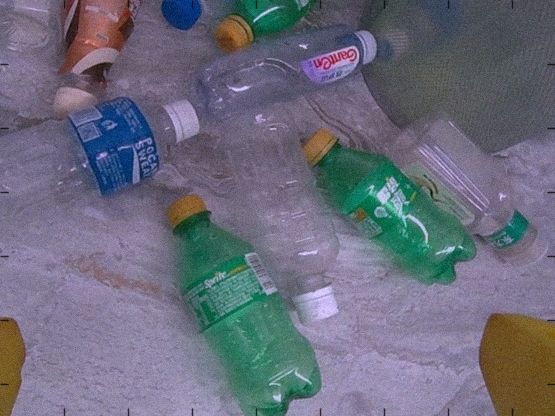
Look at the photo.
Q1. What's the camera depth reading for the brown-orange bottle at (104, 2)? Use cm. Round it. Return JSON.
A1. {"answer_cm": 35}

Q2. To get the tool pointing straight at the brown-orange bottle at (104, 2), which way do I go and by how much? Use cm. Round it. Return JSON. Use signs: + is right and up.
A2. {"right_cm": -11, "up_cm": 4}

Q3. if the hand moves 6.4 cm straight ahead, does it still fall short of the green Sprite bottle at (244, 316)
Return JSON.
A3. {"answer": true}

